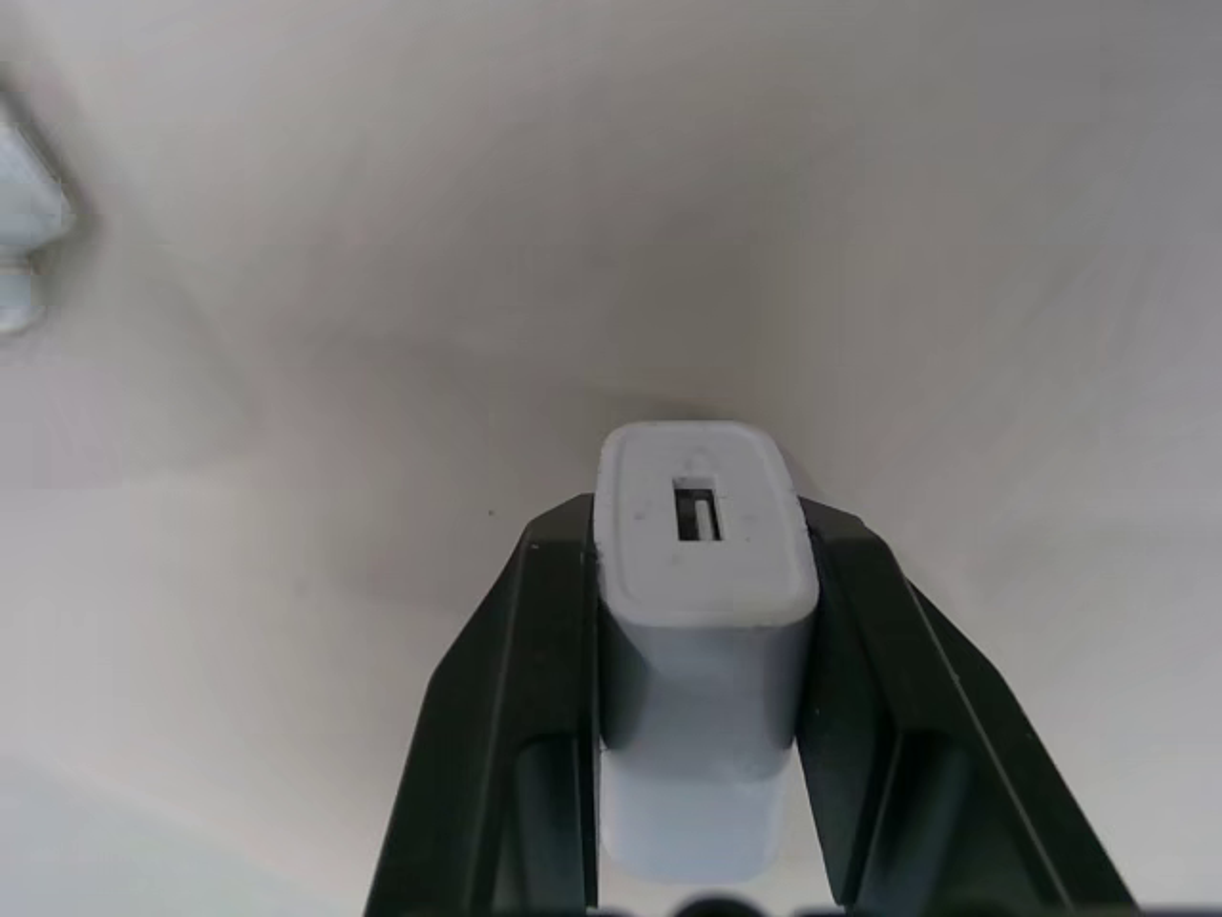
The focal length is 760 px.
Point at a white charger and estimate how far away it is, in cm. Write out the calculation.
Location: (701, 629)
Opposite edges: (620, 656), (807, 648)
Size in the image = sqrt((807 - 620)**2 + (656 - 648)**2) = 187 px
Actual size ~ 1.8 cm
Distance = focal length * actual size / size in the image = 760 * 1.8 / 187 = 7.3 cm
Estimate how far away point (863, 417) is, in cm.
9.9
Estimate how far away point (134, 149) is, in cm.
9.6
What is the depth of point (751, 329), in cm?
9.5
